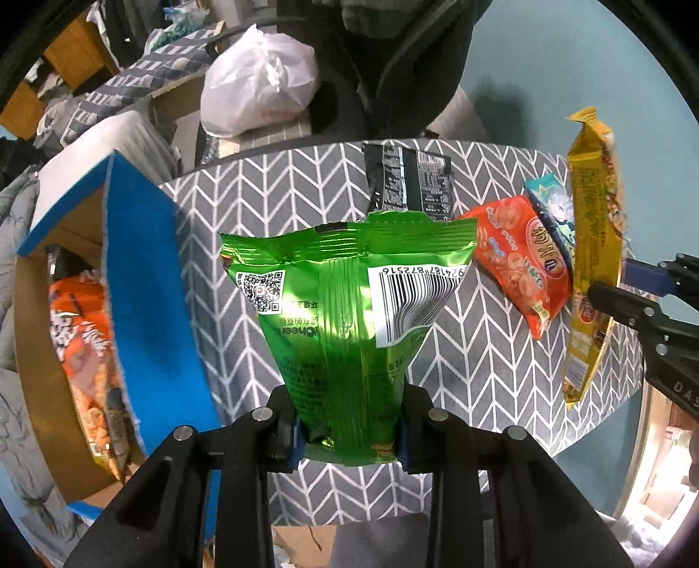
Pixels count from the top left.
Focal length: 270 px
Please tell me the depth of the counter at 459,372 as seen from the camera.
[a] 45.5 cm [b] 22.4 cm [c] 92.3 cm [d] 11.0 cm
b
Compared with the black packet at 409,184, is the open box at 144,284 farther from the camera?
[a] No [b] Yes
a
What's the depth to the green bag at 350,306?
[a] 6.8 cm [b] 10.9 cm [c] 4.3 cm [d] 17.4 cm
a
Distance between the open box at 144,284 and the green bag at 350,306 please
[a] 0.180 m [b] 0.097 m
a
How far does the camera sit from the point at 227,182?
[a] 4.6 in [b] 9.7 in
b
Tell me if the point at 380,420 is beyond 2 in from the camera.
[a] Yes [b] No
a
